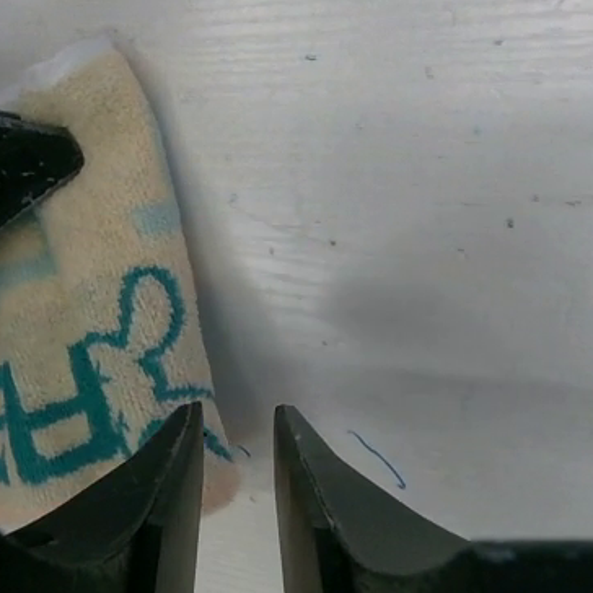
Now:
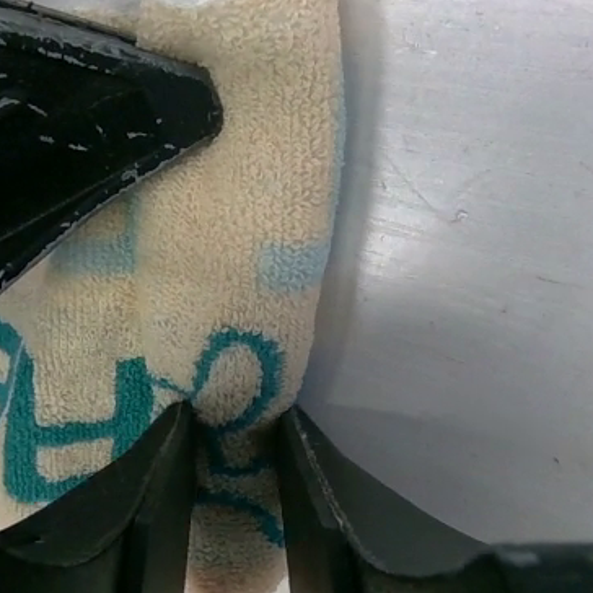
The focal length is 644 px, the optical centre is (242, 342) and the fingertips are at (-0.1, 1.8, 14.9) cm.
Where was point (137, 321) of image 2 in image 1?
[70, 308]
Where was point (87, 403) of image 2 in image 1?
[56, 383]
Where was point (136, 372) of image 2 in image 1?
[81, 352]
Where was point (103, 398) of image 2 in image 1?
[65, 376]
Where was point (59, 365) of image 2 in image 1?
[27, 358]
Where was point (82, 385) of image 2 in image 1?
[48, 369]
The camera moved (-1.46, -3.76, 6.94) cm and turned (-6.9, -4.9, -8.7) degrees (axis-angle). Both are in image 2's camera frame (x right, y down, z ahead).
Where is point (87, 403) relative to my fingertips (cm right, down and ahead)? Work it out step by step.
Match in image 1: (56, 383)
Lens distortion: small
With the camera's turn undone = (56, 383) rotated by (6.9, 4.9, 8.7) degrees = (116, 282)
Shift in y = 282 - 403 = -121 px
Pixels from centre = 282 - 342 = -60 px
Depth = (focal length * move down - pixels from centre * move ahead) / shift = (644 * (-3.76) - (-60) * 6.94) / (-121) = (-2421.44 - (-416.4)) / (-121) = -2005.04 / (-121) = 16.6 cm
Right of the camera = (x - centre x) * depth / focal length = (87 - 242) * 16.6 / 644 = -4.0 cm
Down from the camera = (y - centre y) * depth / focal length = (403 - 342) * 16.6 / 644 = 1.6 cm
Offset = (right, down, depth) - fingertips = (-4.0, 1.6, 16.6) - (-0.1, 1.8, 14.9) = (-3.9, -0.2, 1.7) cm
Between the fingers? maybe
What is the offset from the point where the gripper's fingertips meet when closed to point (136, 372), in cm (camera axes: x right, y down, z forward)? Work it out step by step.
Match in image 1: (81, 352)
Lens distortion: small
With the camera's turn undone = (81, 352) rotated by (6.9, 4.9, 8.7) degrees = (143, 255)
Shift in y = 255 - 372 = -117 px
Pixels from centre = 255 - 342 = -87 px
Depth = (focal length * move down - pixels from centre * move ahead) / shift = (644 * (-3.76) - (-87) * 6.94) / (-117) = (-2421.44 - (-603.78)) / (-117) = -1817.66 / (-117) = 15.5 cm
Right of the camera = (x - centre x) * depth / focal length = (136 - 242) * 15.5 / 644 = -2.6 cm
Down from the camera = (y - centre y) * depth / focal length = (372 - 342) * 15.5 / 644 = 0.7 cm
Offset = (right, down, depth) - fingertips = (-2.6, 0.7, 15.5) - (-0.1, 1.8, 14.9) = (-2.5, -1.1, 0.6) cm
Between the fingers? maybe
